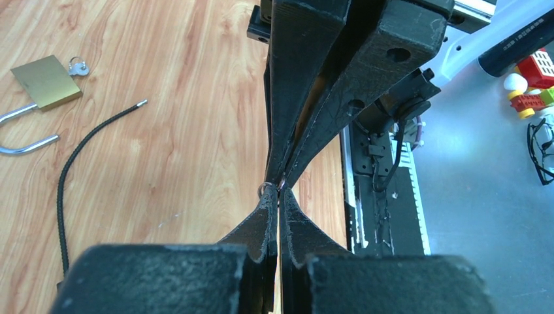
1. How far are you from the small brass padlock @ (43, 76)? Measure from the fingertips.
The small brass padlock @ (43, 76) is 38.5 cm away.
